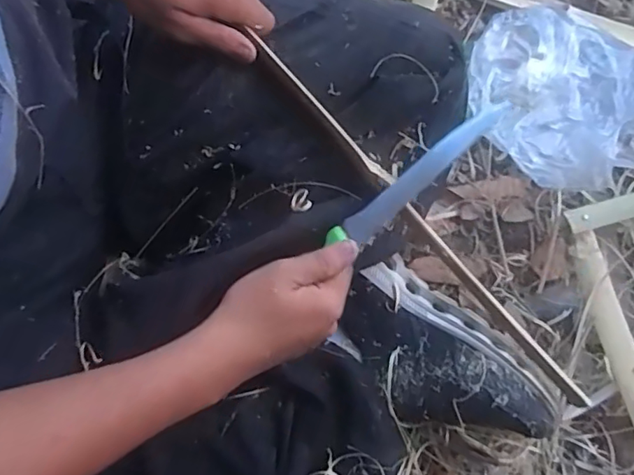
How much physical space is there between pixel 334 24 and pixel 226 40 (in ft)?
0.28

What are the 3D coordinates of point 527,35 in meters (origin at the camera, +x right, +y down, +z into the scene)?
(0.211, -0.202, 0.552)

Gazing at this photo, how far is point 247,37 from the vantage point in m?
0.40

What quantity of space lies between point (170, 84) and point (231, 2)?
79 millimetres

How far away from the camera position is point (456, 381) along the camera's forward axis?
448 millimetres

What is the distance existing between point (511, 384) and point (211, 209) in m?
0.28

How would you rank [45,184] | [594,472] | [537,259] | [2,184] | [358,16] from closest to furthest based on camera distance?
[2,184] → [45,184] → [358,16] → [594,472] → [537,259]

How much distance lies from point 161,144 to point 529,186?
1.242 ft

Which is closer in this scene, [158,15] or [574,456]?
[158,15]

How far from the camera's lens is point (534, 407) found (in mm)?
436

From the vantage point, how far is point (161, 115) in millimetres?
433

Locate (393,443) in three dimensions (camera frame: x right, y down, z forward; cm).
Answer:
(6.2, 16.9, 45.3)

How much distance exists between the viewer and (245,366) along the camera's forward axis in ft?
1.21

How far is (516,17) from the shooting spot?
21.87 inches

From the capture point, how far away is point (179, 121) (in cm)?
43.1

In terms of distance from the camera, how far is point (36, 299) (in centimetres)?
41.8

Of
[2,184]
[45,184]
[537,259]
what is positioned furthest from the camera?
[537,259]

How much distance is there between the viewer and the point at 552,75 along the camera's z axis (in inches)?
21.88

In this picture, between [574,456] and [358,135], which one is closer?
[358,135]

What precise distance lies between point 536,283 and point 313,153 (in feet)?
0.95

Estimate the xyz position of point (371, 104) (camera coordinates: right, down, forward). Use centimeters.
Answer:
(4.1, -9.9, 41.2)

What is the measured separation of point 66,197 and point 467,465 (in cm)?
40.6

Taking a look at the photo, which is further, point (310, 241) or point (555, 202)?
point (555, 202)
